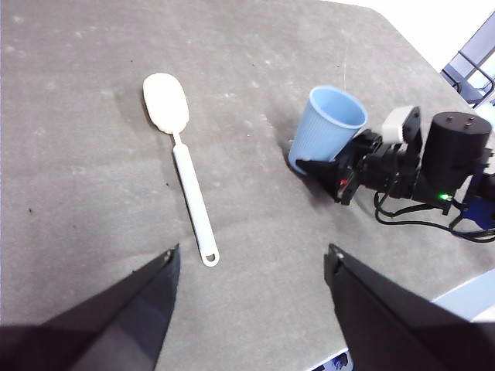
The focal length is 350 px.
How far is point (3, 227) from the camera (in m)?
0.339
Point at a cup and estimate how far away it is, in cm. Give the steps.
Location: (326, 135)
Endpoints: (299, 124), (347, 141)
Span in pixels = √((347 - 299)² + (141 - 124)²) = 51 px
Real span ≈ 6.7 cm
Distance from the camera = focal length · real span / span in pixels = 350 · 6.7 / 51 = 46.0 cm
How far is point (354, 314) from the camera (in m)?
0.104
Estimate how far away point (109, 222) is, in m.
0.380
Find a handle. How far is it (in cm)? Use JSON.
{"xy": [205, 237], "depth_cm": 39.9}
